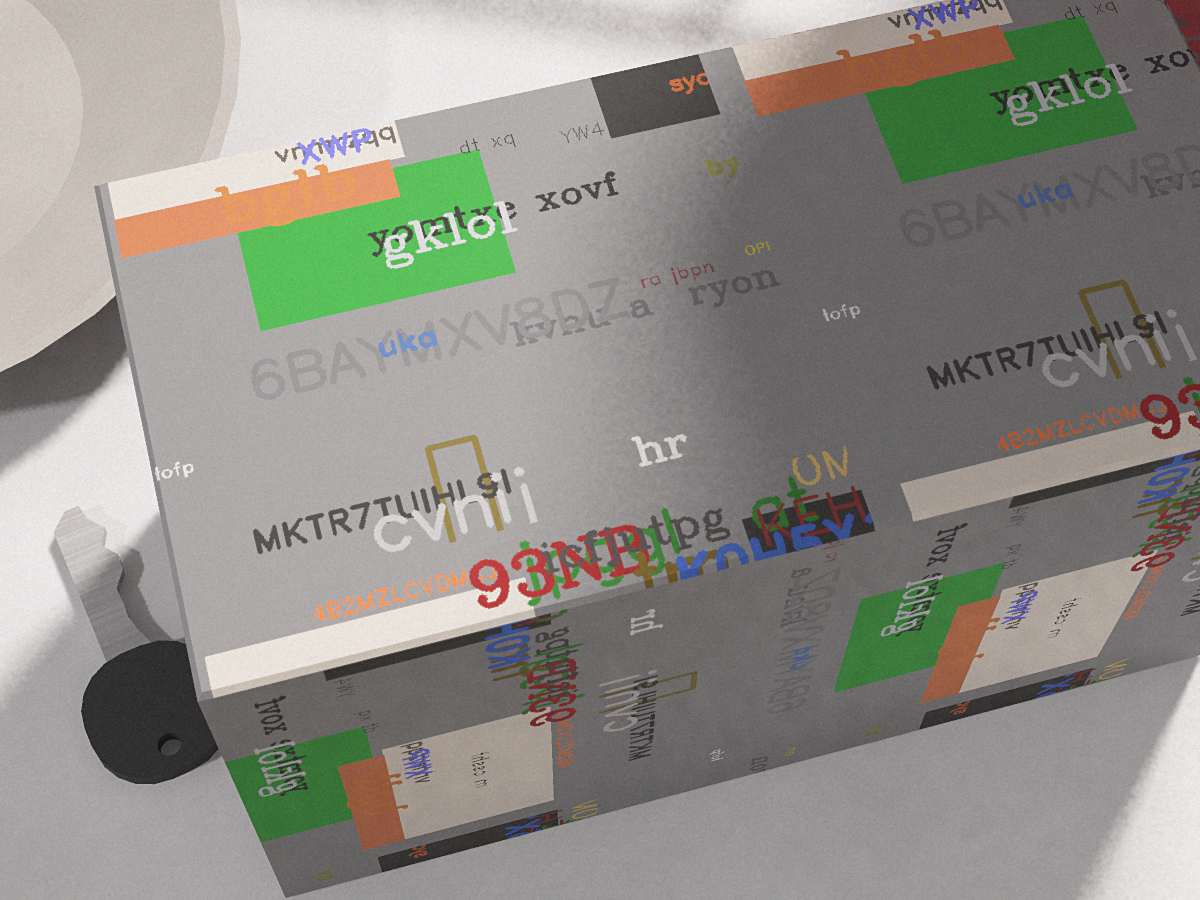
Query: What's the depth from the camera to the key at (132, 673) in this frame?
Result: Approximately 35.8 cm
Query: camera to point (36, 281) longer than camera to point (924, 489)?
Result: Yes
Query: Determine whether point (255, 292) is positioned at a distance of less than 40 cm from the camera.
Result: Yes
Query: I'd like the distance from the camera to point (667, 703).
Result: Approximately 31.2 cm
